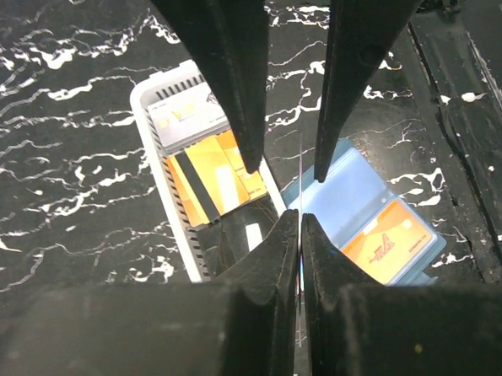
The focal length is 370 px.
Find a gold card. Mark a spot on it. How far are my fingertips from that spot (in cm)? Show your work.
Where the fingertips would meet: pixel (298, 220), depth ≈ 14.9 cm
Gold card: pixel (381, 249), depth ≈ 37.3 cm
Forward = object depth - fingertip depth = 37.3 - 14.9 = 22.4 cm
Right of the fingertips ≈ 8.1 cm
Down from the fingertips ≈ 5.7 cm
Distance = √(forward² + right² + down²) = √(22.4² + 8.1² + 5.7²) = 24.5 cm
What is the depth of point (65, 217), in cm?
39.8
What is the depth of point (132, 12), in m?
0.474
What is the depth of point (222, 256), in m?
0.368
